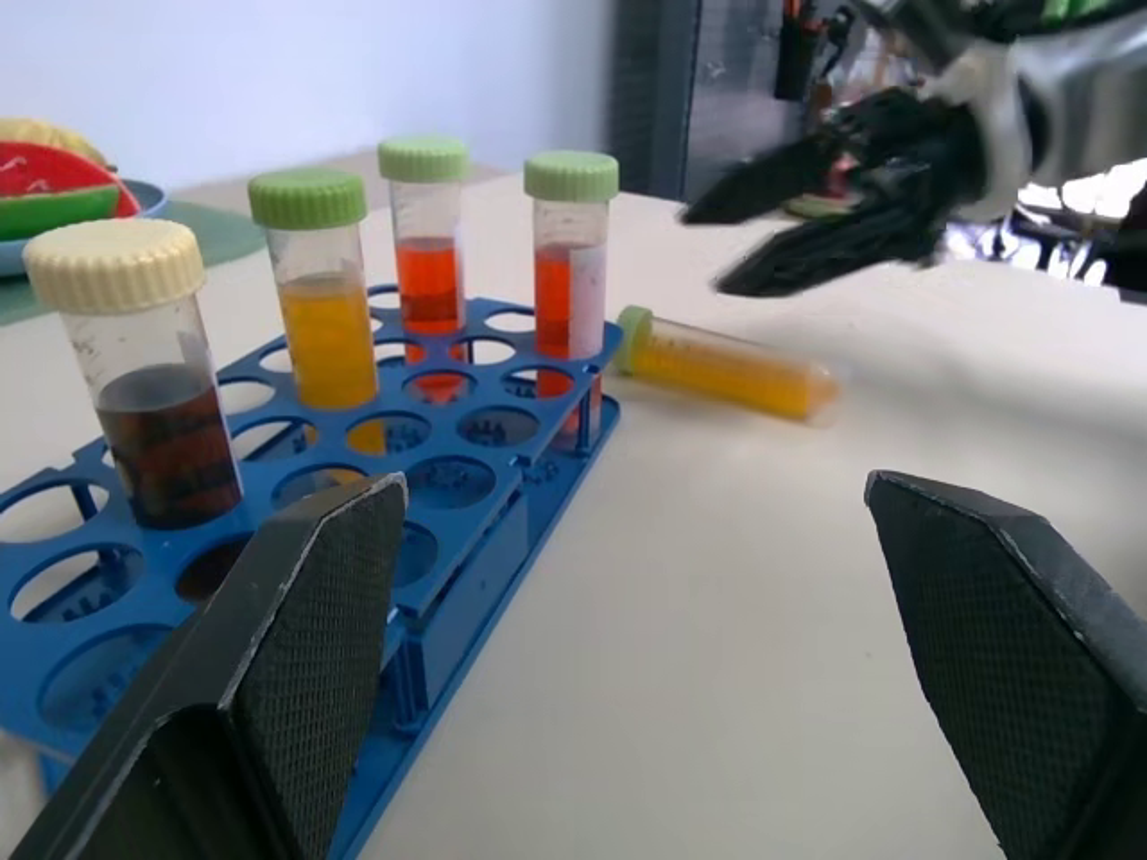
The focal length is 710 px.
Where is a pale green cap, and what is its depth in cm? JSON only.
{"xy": [563, 178], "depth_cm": 24.7}
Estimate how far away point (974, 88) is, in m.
0.29
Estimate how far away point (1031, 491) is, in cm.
29.6
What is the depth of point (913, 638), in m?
0.09
